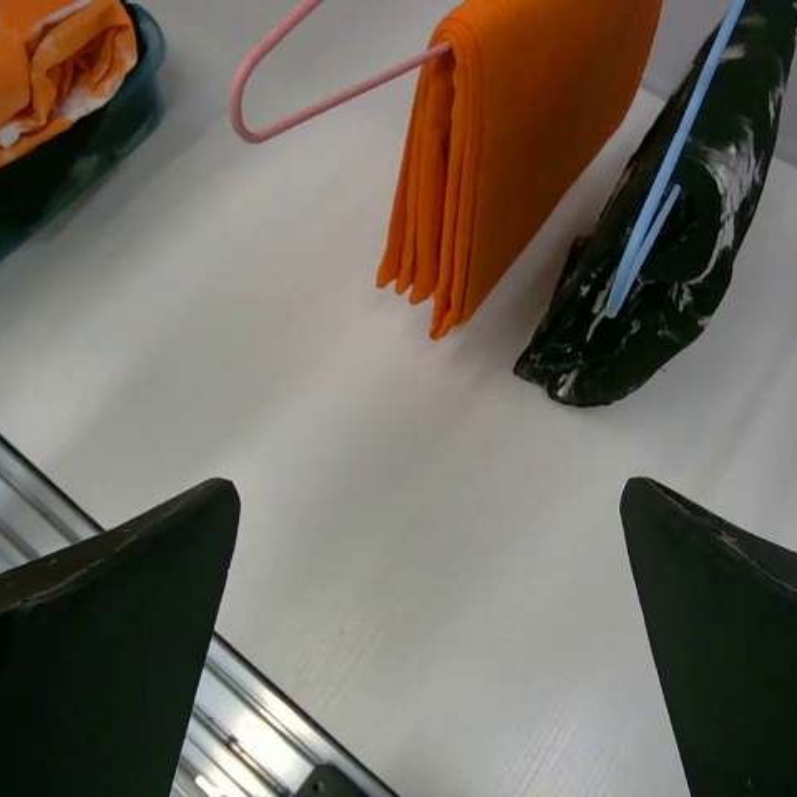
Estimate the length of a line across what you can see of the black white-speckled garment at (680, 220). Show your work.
True size ≈ 28.8 cm
Opposite edges: (562, 403), (794, 48)
Size in the image = √((794 − 562)² + (403 − 48)²) = 424 px
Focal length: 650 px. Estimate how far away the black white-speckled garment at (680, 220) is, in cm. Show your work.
Distance from the camera = focal length × true size / size in the image = 650 × 28.8 / 424 = 44.2 cm
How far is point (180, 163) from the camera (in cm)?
68.6
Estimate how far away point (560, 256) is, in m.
0.635
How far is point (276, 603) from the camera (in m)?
0.506
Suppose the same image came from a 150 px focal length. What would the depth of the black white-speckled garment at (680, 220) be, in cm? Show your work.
Distance from the camera = focal length × true size / size in the image = 150 × 28.8 / 424 = 10.2 cm
